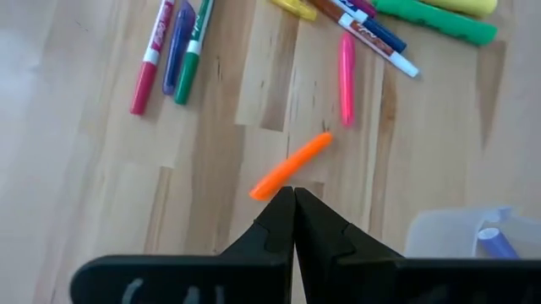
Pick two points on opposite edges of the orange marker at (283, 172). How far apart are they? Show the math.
True size ≈ 8.8 cm
Opposite edges: (254, 199), (328, 132)
Size in the image = √((328 - 254)² + (199 - 132)²) = 100 px
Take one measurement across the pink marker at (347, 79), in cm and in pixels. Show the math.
True size ≈ 9.2 cm
Opposite edges: (347, 32), (347, 126)
Size in the image = 126 - 32 = 94 px
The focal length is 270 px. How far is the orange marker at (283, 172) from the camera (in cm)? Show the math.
Distance from the camera = focal length × true size / size in the image = 270 × 8.8 / 100 = 23.8 cm
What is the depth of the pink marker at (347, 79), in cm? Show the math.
Distance from the camera = focal length × true size / size in the image = 270 × 9.2 / 94 = 26.4 cm
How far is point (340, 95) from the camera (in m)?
0.256
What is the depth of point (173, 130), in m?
0.240
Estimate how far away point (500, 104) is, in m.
0.267
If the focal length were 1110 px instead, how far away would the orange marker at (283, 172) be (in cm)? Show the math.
Distance from the camera = focal length × true size / size in the image = 1110 × 8.8 / 100 = 97.7 cm
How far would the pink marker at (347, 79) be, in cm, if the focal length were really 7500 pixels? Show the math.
Distance from the camera = focal length × true size / size in the image = 7500 × 9.2 / 94 = 734.0 cm
